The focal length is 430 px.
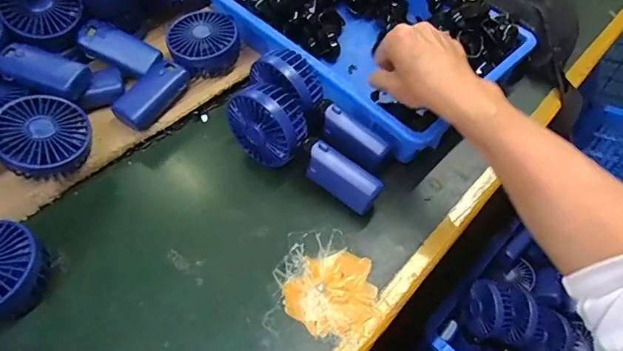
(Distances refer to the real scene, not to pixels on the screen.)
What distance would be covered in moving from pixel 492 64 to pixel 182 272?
0.420m

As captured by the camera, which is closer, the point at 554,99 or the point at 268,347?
the point at 268,347

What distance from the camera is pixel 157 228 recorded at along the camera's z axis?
0.446 m

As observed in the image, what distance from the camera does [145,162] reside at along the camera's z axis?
0.496 meters

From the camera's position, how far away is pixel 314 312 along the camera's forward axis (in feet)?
1.289

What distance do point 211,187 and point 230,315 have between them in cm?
14.7

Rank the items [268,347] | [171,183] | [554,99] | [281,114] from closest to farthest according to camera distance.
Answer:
[268,347] → [281,114] → [171,183] → [554,99]

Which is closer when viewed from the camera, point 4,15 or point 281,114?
point 281,114

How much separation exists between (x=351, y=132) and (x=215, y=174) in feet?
0.524

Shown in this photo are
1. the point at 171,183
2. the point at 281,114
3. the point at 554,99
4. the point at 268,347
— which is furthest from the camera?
the point at 554,99

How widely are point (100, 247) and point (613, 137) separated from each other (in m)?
1.130

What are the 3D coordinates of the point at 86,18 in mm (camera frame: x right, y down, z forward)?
(-276, -193, 531)

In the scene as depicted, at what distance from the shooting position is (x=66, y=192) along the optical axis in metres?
0.470

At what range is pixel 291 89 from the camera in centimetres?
46.8

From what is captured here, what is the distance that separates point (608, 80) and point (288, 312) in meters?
1.392

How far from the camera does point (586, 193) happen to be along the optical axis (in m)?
0.326

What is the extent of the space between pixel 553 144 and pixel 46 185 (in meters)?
0.488

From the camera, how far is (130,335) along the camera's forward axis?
379 millimetres

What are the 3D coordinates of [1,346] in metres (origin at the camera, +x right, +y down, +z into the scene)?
(-0.264, 0.145, 0.369)

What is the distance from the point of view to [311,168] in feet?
1.456

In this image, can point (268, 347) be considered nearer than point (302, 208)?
Yes

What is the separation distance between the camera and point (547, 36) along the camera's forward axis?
54.7cm

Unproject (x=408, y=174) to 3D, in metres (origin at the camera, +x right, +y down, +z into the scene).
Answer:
(0.109, -0.001, 0.485)
